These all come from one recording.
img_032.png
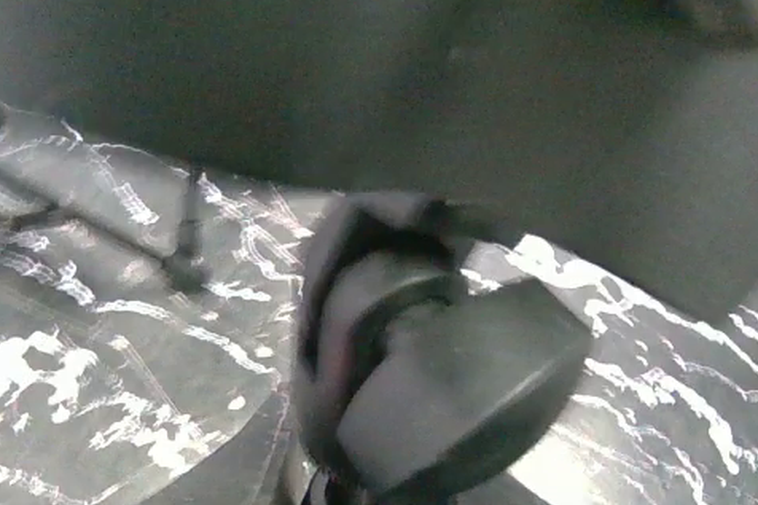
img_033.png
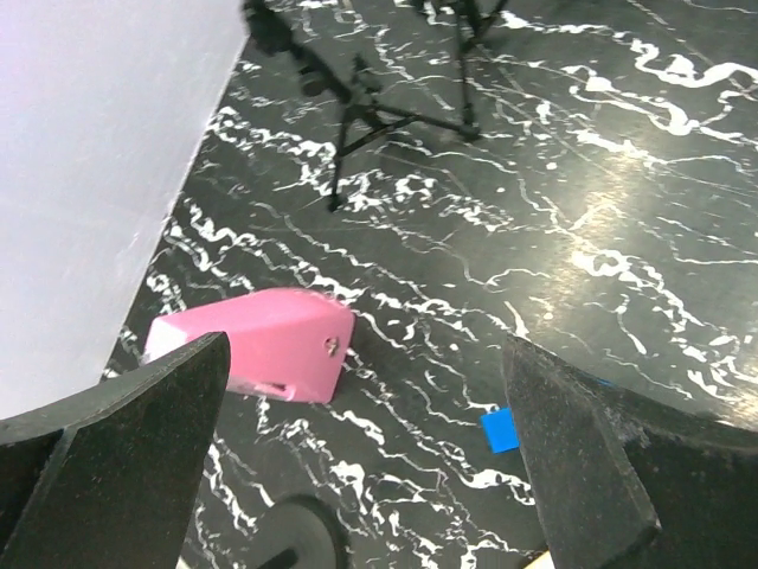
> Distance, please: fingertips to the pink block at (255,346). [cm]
26 cm.
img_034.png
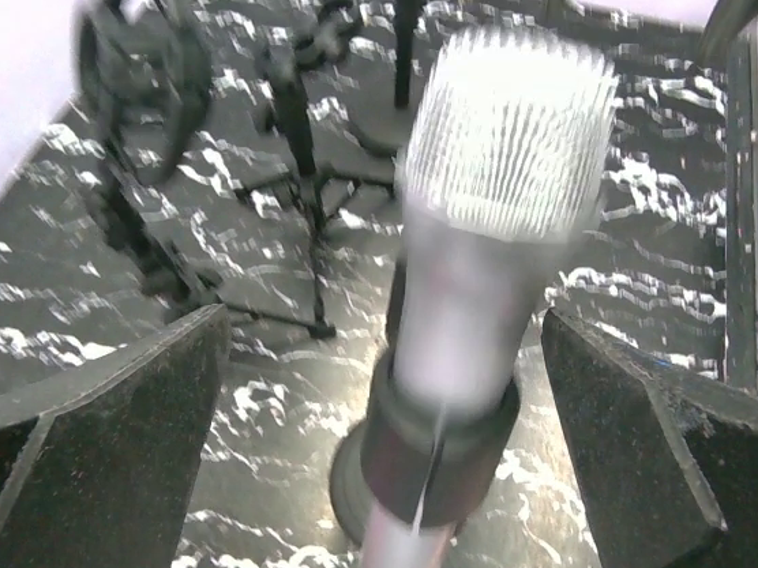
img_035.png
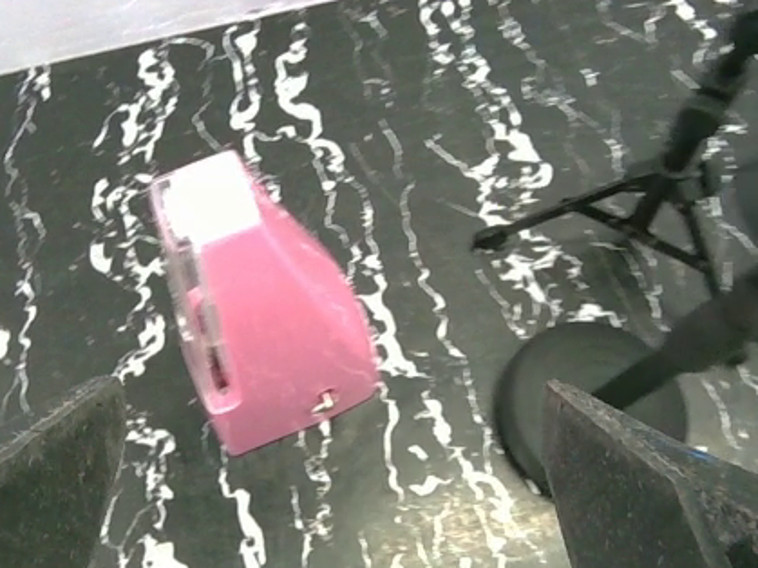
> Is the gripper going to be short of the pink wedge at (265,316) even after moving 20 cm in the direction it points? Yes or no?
No.
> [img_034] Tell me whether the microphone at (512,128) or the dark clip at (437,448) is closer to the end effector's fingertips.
The dark clip.
